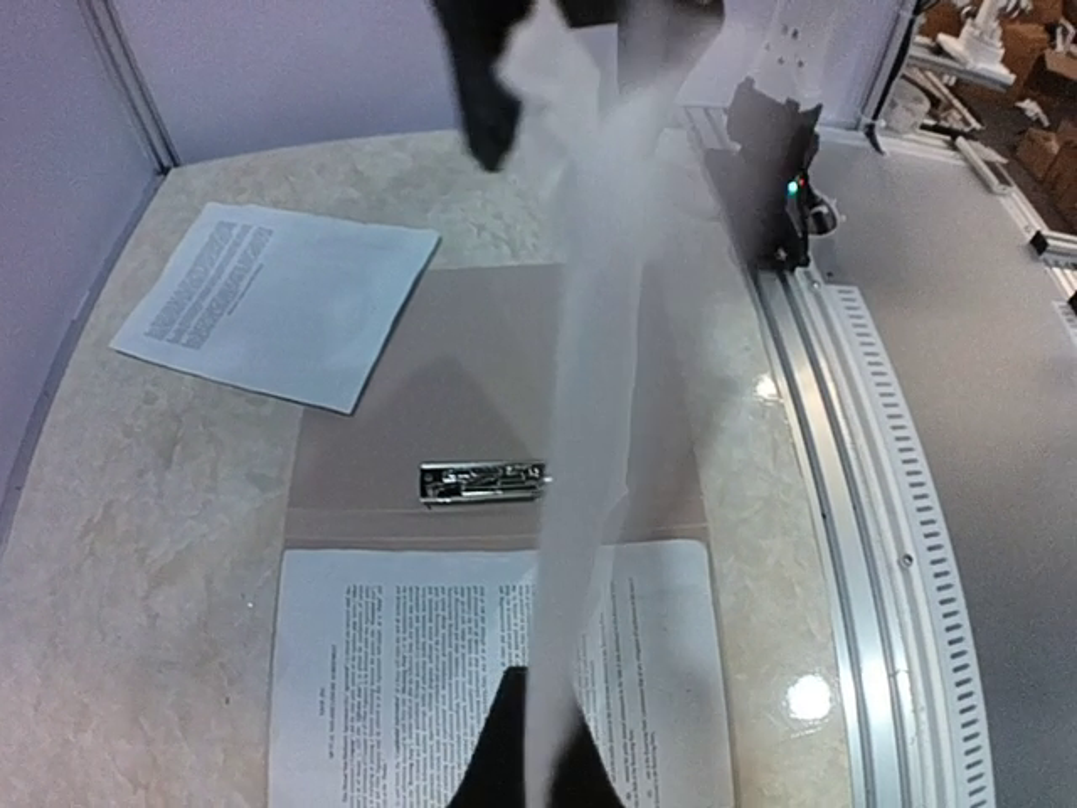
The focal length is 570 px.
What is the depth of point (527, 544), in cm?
38.3
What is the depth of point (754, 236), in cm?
54.4
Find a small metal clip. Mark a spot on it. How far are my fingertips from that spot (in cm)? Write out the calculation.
Where the fingertips would meet: pixel (536, 691), depth: about 9.3 cm
Small metal clip: pixel (485, 482), depth: about 40.7 cm
Ahead = object depth - fingertip depth = 40.7 - 9.3 = 31.4 cm
Right of the fingertips: about -3.5 cm
Down from the fingertips: about 1.0 cm
Distance = sqrt(ahead^2 + right^2 + down^2) = sqrt(31.4^2 + (-3.5)^2 + 1.0^2) = 31.6 cm
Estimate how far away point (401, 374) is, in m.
0.459
